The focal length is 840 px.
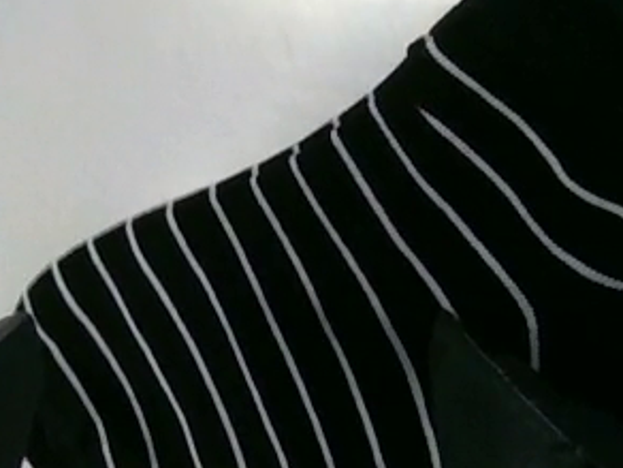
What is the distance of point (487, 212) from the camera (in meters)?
0.138

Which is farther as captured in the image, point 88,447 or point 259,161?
point 88,447

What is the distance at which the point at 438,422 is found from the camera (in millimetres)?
146

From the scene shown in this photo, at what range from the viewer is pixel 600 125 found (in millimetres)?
125

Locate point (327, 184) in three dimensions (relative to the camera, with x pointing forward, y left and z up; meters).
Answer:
(0.151, -0.003, 0.009)

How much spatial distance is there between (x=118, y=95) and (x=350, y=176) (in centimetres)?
5.8

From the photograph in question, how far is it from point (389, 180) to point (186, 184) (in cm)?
4.7

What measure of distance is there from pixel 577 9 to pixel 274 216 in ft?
0.209

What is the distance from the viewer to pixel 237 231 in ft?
0.532

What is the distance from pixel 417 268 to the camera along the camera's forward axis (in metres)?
0.146

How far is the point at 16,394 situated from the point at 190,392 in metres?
0.051

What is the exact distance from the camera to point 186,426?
0.595 ft

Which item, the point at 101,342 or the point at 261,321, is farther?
the point at 101,342

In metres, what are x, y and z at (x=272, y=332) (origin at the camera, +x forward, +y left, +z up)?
(0.164, 0.008, -0.019)

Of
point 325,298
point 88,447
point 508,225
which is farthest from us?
point 88,447

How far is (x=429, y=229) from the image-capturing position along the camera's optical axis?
0.143 m

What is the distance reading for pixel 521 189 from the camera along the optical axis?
0.134 metres

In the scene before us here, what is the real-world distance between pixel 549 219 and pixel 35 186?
0.389 feet

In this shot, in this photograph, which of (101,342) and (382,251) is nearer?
(382,251)

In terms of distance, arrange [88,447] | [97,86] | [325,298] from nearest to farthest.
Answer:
[325,298], [97,86], [88,447]

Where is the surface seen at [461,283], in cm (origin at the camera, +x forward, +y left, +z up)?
(14.3, -2.5, -0.8)

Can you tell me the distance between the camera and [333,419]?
16.2cm

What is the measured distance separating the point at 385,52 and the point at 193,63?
41 millimetres
